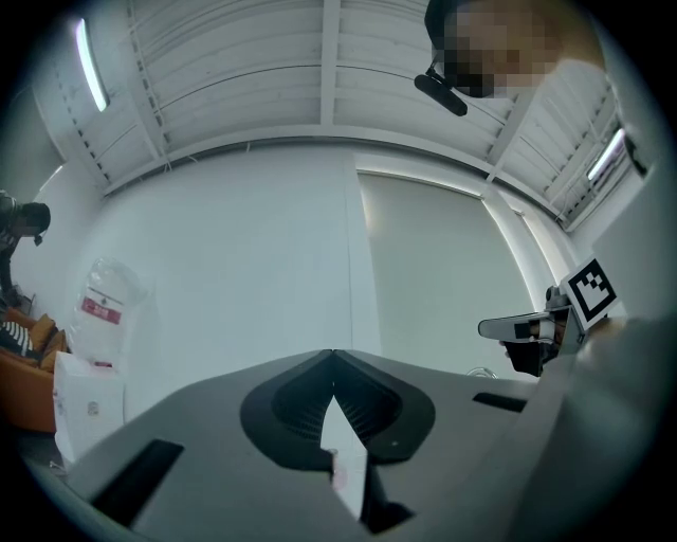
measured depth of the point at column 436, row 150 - 117.9 cm
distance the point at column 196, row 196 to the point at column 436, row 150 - 208.1 cm
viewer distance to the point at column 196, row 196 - 84.8 cm
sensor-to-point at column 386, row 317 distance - 71.9 cm
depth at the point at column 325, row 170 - 101.8 cm
